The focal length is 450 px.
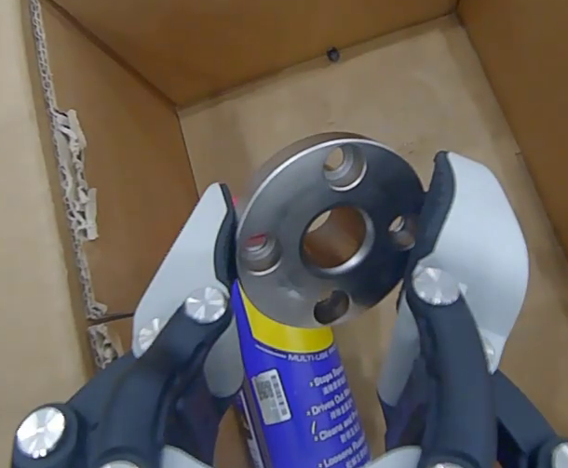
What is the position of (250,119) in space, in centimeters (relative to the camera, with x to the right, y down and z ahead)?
(-2.5, -8.4, 32.1)

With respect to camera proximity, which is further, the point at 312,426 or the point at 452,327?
the point at 312,426

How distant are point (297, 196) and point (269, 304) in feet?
0.108

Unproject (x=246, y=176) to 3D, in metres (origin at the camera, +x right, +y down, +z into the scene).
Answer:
(-0.028, -0.042, 0.319)

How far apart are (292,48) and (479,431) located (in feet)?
0.901

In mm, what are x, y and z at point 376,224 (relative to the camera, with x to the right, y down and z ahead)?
(26, -3, 124)

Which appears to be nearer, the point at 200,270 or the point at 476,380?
the point at 476,380

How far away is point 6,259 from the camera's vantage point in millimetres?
166

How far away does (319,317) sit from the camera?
5.25 inches

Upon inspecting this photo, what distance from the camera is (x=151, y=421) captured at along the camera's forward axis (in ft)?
0.240

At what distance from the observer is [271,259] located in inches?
4.76

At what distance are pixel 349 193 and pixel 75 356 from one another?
113 mm

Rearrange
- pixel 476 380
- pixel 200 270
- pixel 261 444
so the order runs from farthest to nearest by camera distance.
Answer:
1. pixel 261 444
2. pixel 200 270
3. pixel 476 380

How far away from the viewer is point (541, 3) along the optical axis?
0.642ft

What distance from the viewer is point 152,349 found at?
0.282ft

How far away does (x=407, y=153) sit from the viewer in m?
0.298

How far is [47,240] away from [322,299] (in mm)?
105

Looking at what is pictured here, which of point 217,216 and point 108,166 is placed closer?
point 217,216

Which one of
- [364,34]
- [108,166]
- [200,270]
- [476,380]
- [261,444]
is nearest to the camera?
[476,380]

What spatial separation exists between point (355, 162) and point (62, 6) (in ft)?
0.564

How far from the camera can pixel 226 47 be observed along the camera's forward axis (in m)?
0.271

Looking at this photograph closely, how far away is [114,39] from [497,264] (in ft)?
0.743

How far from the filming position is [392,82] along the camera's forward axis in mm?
302
